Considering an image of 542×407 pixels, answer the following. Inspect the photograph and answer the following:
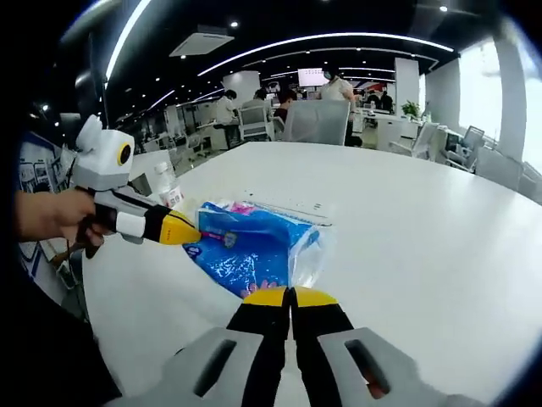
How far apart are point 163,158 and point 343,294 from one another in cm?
234.1

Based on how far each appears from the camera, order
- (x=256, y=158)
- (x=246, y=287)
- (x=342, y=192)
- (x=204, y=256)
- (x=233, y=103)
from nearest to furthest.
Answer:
(x=246, y=287)
(x=204, y=256)
(x=342, y=192)
(x=256, y=158)
(x=233, y=103)

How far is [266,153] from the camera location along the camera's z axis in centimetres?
86.9

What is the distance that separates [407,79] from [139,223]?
5721 millimetres

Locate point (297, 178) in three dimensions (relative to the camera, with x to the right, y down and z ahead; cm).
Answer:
(3.9, -9.4, 58.4)

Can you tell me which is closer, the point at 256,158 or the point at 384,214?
the point at 384,214

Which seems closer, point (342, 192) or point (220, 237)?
point (220, 237)

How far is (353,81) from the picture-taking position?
14.419ft

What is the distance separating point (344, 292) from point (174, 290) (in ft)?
0.967

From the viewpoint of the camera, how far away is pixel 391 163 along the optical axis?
0.663 m

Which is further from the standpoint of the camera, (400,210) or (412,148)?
(412,148)

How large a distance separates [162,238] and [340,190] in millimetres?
454

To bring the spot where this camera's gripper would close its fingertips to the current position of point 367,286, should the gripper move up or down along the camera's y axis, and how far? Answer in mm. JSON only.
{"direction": "down", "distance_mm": 70}

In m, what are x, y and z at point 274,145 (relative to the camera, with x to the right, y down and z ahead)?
(-0.064, -0.359, 1.003)

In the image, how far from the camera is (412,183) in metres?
0.501

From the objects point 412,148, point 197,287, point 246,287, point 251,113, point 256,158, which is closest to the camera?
point 246,287

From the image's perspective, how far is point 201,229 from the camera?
183mm

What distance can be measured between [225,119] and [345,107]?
3045mm

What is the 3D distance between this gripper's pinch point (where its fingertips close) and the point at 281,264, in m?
0.019

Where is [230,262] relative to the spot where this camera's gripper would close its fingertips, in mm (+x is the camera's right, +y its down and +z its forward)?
(-60, -6, 22)

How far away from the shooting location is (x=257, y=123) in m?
2.650

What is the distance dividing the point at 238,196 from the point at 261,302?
459 mm

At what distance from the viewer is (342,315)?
0.238 feet

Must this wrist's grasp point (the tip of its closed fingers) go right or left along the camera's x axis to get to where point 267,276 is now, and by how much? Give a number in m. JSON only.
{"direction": "left", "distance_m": 0.026}

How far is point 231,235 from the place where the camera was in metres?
0.160

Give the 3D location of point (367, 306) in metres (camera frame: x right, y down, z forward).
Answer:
(0.119, 0.146, 0.215)

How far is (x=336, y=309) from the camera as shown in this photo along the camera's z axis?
0.078m
